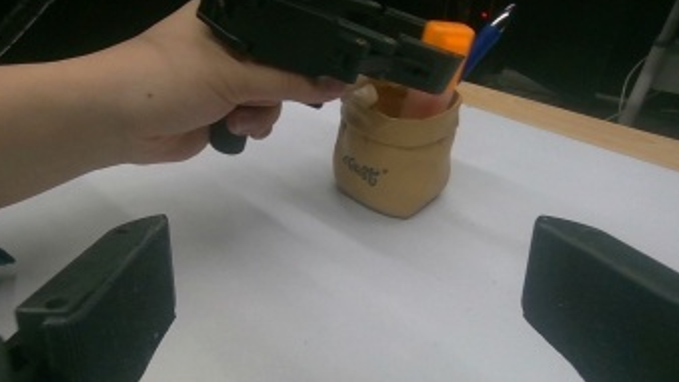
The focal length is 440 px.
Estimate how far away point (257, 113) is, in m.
0.257
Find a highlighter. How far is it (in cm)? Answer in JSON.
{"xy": [449, 35], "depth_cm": 24.0}
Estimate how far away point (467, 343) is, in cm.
22.5
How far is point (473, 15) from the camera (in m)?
1.856
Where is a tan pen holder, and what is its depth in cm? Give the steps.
Location: (393, 151)
Opposite edges: (337, 141), (450, 159)
Apparent span = sqrt((450 - 337)^2 + (159 - 141)^2) = 114 px
Actual span ≈ 7.6 cm
Depth = focal length * actual span / apparent span = 440 * 7.6 / 114 = 29.3 cm
